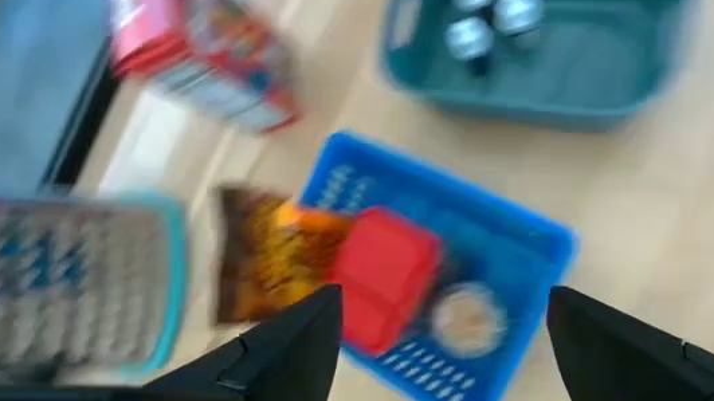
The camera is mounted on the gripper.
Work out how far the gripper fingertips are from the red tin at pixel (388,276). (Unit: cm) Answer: 10.0 centimeters
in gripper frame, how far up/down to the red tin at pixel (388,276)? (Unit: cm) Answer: down 3.7 centimeters
